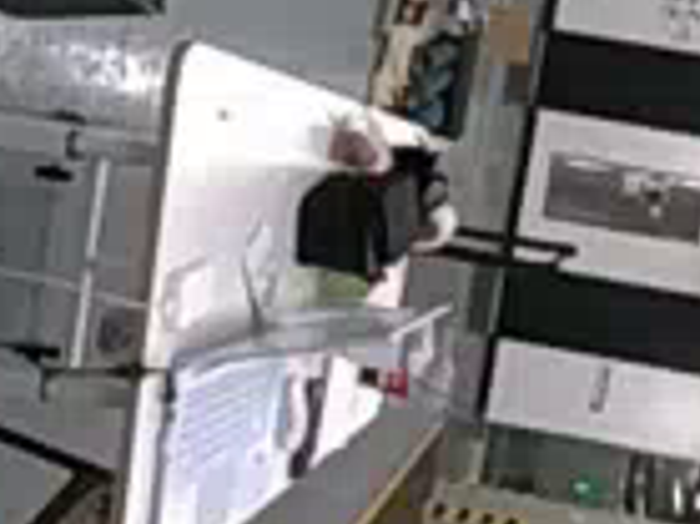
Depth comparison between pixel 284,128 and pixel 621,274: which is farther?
Between pixel 284,128 and pixel 621,274, the one lying at greater depth is pixel 621,274.
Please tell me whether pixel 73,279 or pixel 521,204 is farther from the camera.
Between pixel 73,279 and pixel 521,204, the more distant from the lens is pixel 521,204.
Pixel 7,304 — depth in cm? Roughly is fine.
The camera is separated from pixel 7,304 by 224 cm.
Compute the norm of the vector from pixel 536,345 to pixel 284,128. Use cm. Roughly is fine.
The real-world distance between pixel 536,345 and pixel 284,128 is approximately 790 cm.
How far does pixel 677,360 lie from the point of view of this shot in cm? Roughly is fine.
The camera's distance to pixel 677,360 comes out to 886 cm.
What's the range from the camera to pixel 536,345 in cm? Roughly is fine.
The image puts pixel 536,345 at a depth of 911 cm.
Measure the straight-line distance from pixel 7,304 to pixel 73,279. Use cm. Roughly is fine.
The distance of pixel 7,304 from pixel 73,279 is about 22 cm.
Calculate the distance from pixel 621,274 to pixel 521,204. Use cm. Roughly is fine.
Measured in 3D, the distance from pixel 621,274 to pixel 521,204 is 103 cm.
